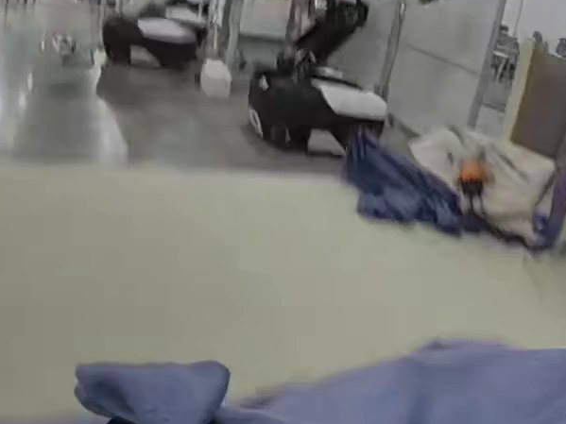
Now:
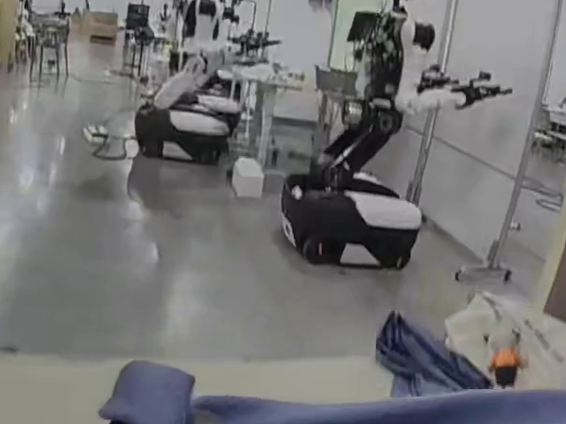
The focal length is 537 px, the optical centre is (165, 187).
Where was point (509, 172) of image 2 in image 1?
[473, 69]
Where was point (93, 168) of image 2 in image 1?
[60, 75]
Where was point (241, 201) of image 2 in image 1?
[209, 101]
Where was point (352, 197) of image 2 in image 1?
[319, 86]
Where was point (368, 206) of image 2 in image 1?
[335, 95]
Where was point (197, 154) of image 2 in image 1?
[166, 60]
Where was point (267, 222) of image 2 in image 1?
[236, 118]
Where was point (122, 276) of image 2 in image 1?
[92, 161]
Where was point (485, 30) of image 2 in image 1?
out of view
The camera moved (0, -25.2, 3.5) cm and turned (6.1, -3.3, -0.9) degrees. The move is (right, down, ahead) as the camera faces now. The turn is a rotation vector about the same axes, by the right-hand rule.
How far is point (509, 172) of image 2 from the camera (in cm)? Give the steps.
Same point in image 1: (473, 69)
Lens distortion: too large to triangulate
Depth ≈ 245.8 cm
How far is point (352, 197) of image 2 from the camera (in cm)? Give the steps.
Same point in image 1: (319, 86)
Lens distortion: too large to triangulate
Depth ≈ 250.7 cm
